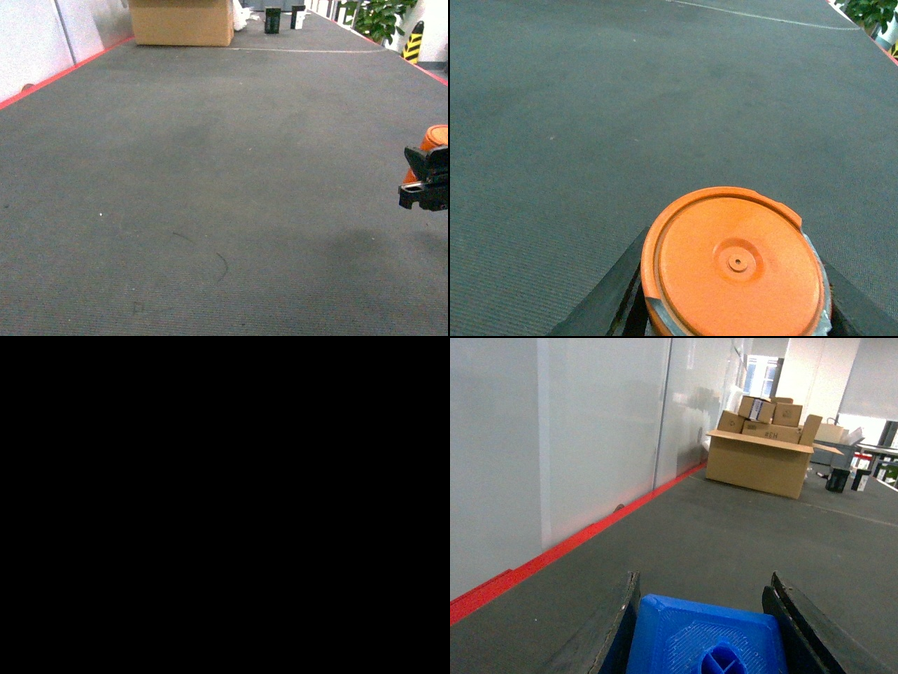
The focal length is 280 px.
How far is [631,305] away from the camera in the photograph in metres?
0.063

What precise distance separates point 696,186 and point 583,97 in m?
0.246

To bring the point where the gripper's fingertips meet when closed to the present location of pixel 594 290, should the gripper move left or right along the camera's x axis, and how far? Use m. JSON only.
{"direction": "left", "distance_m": 0.029}

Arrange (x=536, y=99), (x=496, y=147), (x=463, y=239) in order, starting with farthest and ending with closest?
(x=536, y=99), (x=496, y=147), (x=463, y=239)

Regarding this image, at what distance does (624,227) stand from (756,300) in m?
0.202

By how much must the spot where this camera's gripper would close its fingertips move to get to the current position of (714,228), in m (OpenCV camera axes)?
(0.001, -0.009, -0.030)

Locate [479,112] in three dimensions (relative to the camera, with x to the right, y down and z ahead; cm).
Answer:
(-26.3, -7.9, 36.8)

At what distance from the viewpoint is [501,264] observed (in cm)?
21.3

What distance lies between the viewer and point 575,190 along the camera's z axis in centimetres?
27.9

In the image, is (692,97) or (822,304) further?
(692,97)

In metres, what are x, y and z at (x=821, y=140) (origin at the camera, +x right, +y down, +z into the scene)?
(0.213, -0.047, 0.408)

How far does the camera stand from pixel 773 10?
1.091 metres

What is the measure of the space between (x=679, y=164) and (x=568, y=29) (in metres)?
0.552

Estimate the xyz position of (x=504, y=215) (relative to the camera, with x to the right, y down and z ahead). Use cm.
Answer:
(-15.5, 3.9, 24.7)

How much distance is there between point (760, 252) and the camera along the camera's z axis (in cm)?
6.7

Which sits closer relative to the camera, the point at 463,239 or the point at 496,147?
the point at 463,239

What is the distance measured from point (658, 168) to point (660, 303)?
0.261m

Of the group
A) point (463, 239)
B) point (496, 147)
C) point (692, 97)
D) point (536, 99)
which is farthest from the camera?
point (692, 97)

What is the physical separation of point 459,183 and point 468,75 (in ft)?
0.899

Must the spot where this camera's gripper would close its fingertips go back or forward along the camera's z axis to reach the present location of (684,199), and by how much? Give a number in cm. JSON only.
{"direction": "back", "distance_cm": 2.5}

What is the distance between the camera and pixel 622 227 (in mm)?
251

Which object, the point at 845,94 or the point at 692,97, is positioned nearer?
the point at 692,97

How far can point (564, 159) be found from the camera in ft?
1.027

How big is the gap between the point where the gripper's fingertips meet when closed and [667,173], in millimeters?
215

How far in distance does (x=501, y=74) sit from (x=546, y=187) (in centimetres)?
30.1

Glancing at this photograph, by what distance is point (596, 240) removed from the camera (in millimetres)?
238

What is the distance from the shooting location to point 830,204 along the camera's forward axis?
1.000 ft
